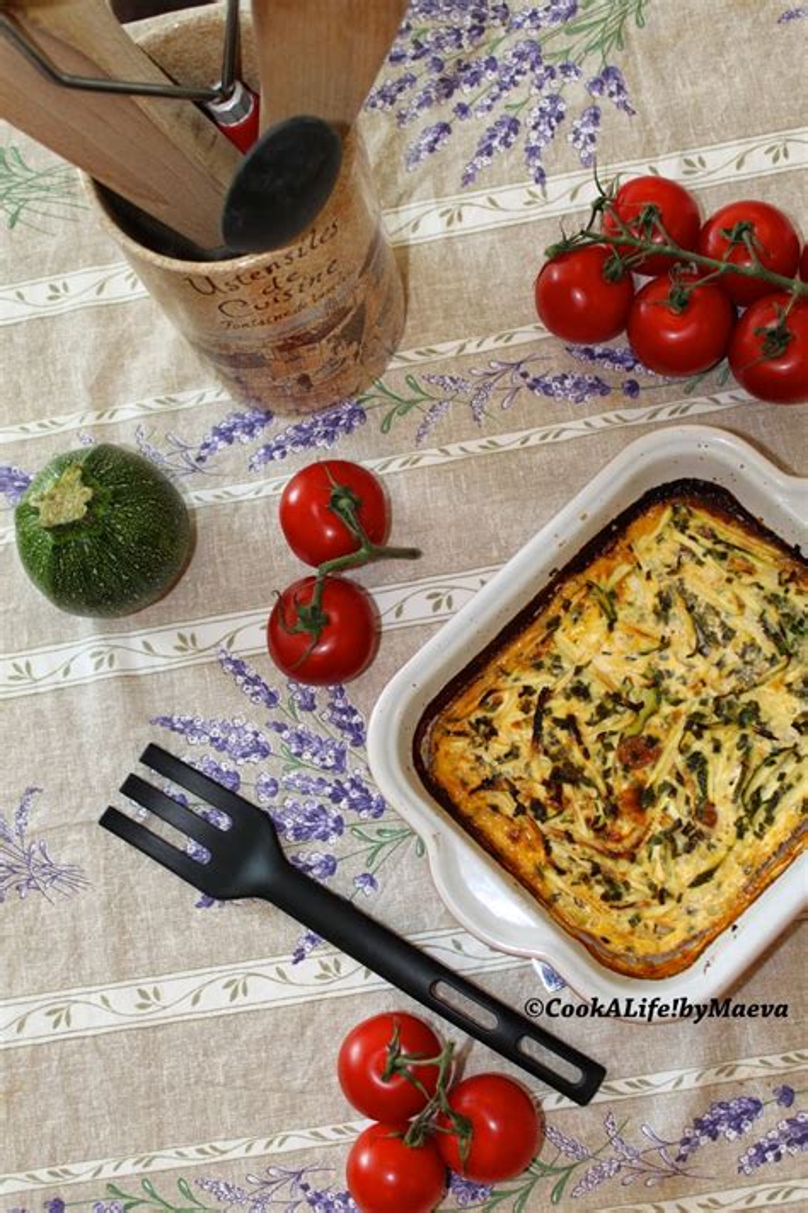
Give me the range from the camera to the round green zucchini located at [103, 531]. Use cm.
Around 96.2 centimeters.
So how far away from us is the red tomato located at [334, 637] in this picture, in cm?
Maybe 98.3 centimeters.
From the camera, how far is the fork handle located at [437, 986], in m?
Depth: 0.999 meters.
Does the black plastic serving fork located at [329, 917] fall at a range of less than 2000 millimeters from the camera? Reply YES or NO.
YES
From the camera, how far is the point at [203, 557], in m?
Depth: 1.053 meters.
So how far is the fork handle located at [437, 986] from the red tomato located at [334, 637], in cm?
Best guess: 18.7 centimeters.
